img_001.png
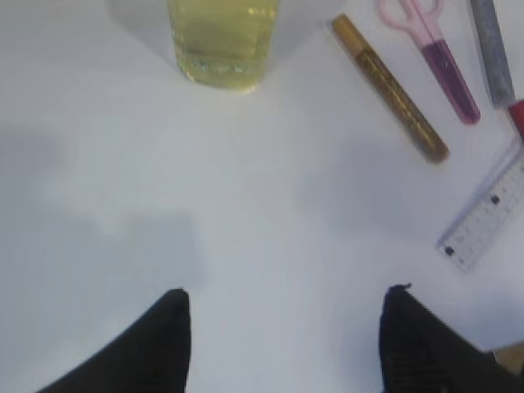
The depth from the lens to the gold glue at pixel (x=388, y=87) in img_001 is 0.314 m.
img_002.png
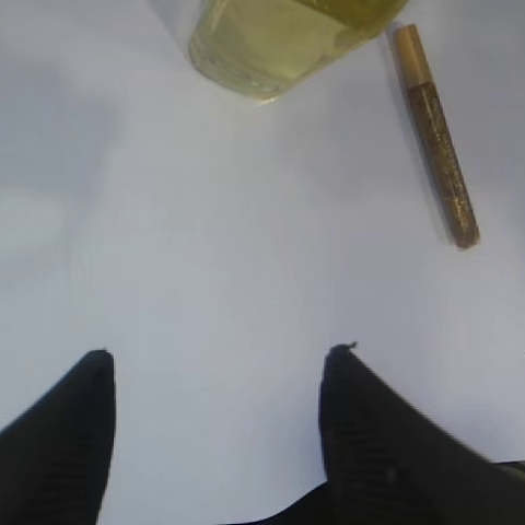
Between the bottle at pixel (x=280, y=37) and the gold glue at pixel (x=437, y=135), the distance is 0.150 m.
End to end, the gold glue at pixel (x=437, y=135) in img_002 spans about 0.130 m.
